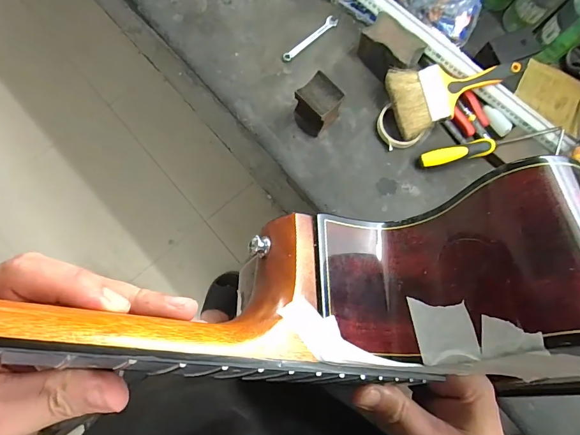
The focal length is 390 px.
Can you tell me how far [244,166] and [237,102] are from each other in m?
0.777

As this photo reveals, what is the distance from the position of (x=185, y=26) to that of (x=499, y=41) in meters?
0.594

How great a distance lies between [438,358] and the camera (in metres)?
0.221

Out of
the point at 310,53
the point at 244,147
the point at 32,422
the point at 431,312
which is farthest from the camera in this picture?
the point at 244,147

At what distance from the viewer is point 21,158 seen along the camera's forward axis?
153.2 centimetres

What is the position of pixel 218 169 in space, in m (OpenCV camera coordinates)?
(-0.283, -0.190, 1.531)

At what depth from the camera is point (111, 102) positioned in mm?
1557

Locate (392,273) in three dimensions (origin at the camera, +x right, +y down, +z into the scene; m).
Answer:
(0.067, 0.037, 0.255)

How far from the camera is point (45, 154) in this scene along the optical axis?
1.546 m

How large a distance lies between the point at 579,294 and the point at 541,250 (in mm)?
25

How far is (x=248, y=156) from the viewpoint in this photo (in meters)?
1.482

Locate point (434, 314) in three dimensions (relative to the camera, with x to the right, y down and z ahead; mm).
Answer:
(86, 58, 231)

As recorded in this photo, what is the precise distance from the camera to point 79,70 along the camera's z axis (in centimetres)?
155.2

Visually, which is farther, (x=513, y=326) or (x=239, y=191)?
(x=239, y=191)

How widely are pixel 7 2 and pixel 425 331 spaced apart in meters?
2.046

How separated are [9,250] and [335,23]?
147.7 centimetres

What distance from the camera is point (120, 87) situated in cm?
155.0

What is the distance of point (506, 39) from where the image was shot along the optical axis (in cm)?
71.0

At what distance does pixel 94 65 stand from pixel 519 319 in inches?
69.16

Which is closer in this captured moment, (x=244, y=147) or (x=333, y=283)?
(x=333, y=283)

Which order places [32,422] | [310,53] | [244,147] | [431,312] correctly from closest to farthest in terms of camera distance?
[32,422] < [431,312] < [310,53] < [244,147]

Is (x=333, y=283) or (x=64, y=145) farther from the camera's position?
(x=64, y=145)

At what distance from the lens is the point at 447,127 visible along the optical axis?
696mm
